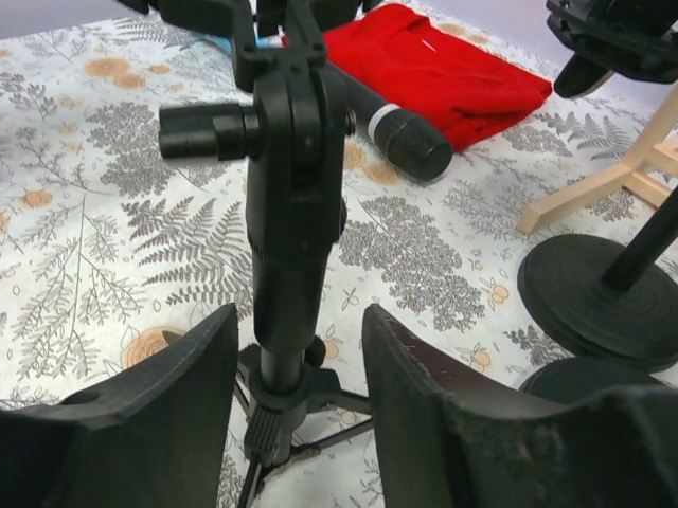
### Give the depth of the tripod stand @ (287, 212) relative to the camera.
around 92 millimetres

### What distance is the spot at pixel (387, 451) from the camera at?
around 107 millimetres

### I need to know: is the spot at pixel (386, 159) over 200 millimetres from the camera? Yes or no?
yes

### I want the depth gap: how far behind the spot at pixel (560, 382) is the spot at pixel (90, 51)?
around 223 millimetres

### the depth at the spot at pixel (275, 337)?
around 128 millimetres

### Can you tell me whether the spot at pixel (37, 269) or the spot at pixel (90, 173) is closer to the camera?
the spot at pixel (37, 269)

